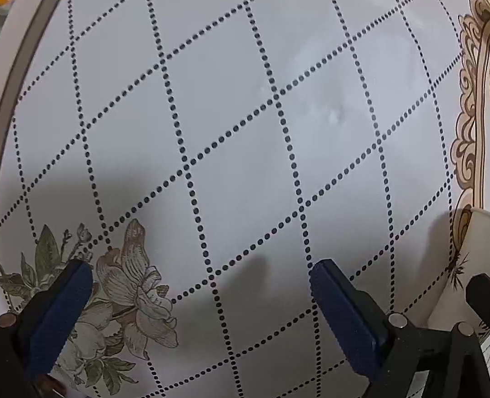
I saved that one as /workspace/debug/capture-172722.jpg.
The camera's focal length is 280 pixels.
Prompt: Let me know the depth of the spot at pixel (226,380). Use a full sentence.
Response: The distance between the lens and the spot at pixel (226,380) is 16.7 centimeters.

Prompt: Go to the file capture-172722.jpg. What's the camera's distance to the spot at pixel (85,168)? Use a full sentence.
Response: Relative to the camera, the spot at pixel (85,168) sits at a depth of 14.6 centimeters.

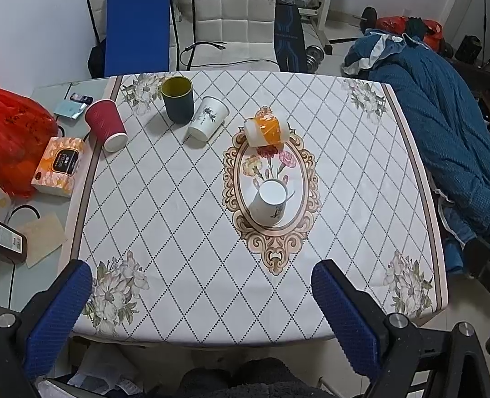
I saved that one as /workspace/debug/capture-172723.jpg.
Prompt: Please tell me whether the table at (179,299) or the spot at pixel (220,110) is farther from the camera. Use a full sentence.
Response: Seen from the camera, of the table at (179,299) and the spot at pixel (220,110) the further one is the spot at pixel (220,110).

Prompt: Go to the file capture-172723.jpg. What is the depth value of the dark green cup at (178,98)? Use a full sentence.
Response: Seen from the camera, the dark green cup at (178,98) lies at a depth of 56.7 centimeters.

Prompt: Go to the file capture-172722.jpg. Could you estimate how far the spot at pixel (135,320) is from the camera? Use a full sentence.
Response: Relative to the camera, the spot at pixel (135,320) sits at a depth of 15.9 centimeters.

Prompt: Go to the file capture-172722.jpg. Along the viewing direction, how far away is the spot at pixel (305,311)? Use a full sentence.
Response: The distance between the lens and the spot at pixel (305,311) is 16.4 centimeters.

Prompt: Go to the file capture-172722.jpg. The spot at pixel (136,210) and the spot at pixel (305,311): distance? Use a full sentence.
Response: The spot at pixel (305,311) lies at a distance from the spot at pixel (136,210) of about 12.0 centimeters.

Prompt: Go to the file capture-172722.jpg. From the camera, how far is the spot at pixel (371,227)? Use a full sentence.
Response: The spot at pixel (371,227) lies at roughly 16.0 centimeters from the camera.

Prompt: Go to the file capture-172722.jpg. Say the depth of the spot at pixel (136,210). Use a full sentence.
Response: The spot at pixel (136,210) lies at roughly 15.1 centimeters from the camera.

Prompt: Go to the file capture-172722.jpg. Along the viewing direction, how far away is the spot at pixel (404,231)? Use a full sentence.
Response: Measured from the camera, the spot at pixel (404,231) is 16.2 centimeters away.

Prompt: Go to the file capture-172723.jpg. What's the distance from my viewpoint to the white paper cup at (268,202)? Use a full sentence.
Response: From where the picture was taken, the white paper cup at (268,202) is about 49.7 centimeters away.

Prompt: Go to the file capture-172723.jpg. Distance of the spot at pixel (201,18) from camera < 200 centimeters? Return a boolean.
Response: True

